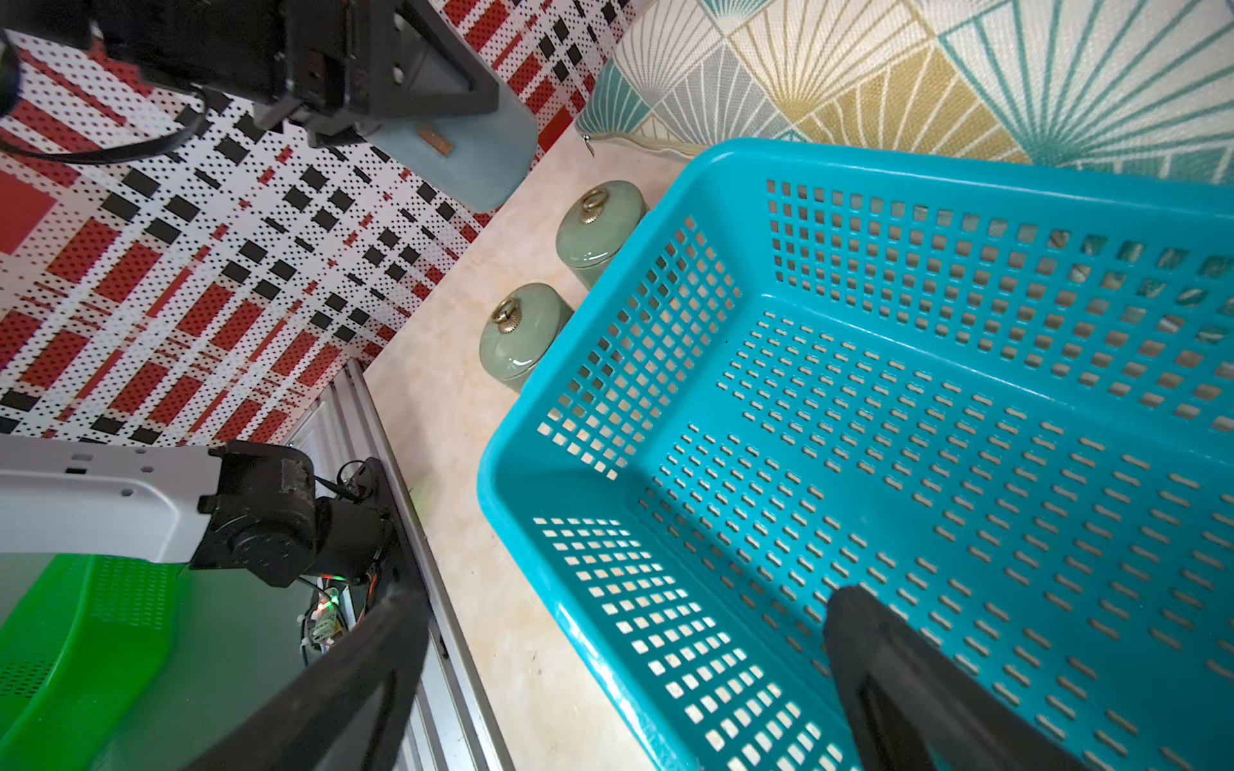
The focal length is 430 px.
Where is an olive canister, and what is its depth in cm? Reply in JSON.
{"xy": [601, 218], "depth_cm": 33.2}
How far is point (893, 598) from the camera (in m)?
0.223
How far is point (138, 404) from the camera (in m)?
0.532
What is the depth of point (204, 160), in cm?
46.7
